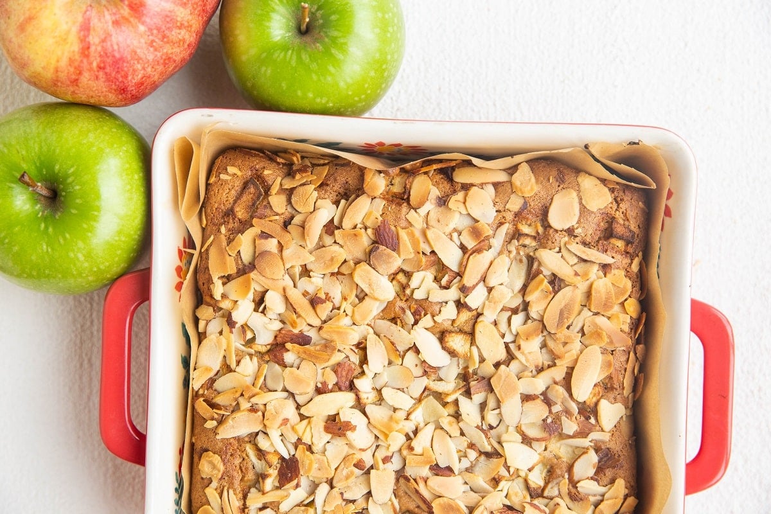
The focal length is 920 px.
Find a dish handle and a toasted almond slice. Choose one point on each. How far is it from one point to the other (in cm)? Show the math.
Dish handle: at (120, 365), depth ≈ 39.3 cm
Toasted almond slice: at (479, 175), depth ≈ 37.8 cm
Offset across the image ≈ 17.1 cm
Depth offset = 39.3 - 37.8 = 1.5 cm
Straight-line distance = sqrt(offset across the image^2 + depth offset^2) = sqrt(17.1^2 + 1.5^2) = 17.2 cm
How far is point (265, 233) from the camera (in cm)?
37.8
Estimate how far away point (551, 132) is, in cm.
36.6
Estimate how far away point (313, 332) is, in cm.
37.8
